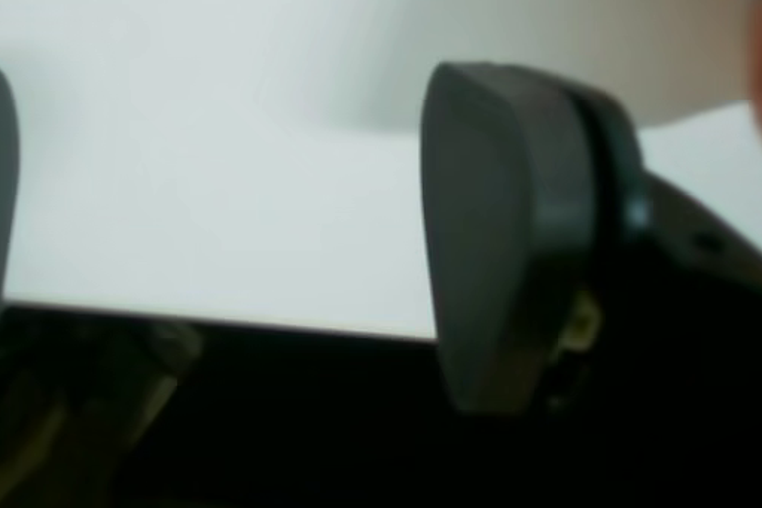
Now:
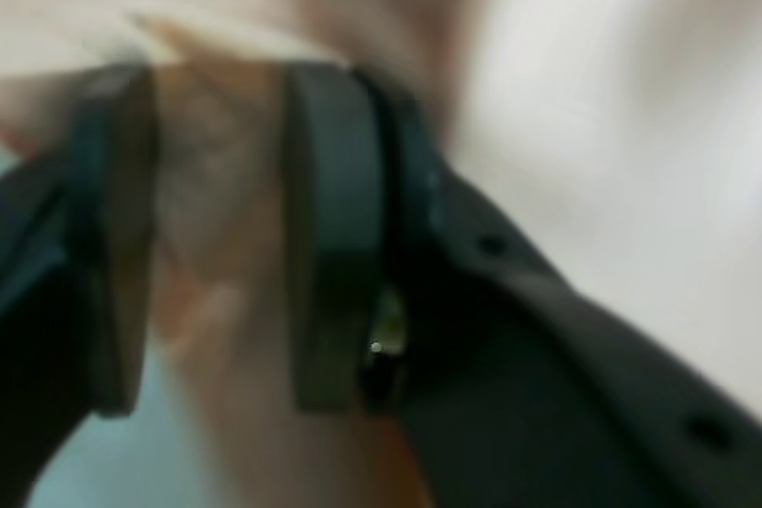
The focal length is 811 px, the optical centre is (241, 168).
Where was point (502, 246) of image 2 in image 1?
on the gripper
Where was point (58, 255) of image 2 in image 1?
on the gripper
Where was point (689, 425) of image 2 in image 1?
on the gripper
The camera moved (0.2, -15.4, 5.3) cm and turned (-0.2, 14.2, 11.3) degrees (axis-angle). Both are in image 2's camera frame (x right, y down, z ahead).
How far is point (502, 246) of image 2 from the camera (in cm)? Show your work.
Same point in image 1: it moves with the camera, so can't triangulate
Depth ≈ 8.9 cm
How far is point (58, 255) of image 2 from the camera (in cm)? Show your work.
Same point in image 1: it moves with the camera, so can't triangulate
Depth ≈ 8.8 cm
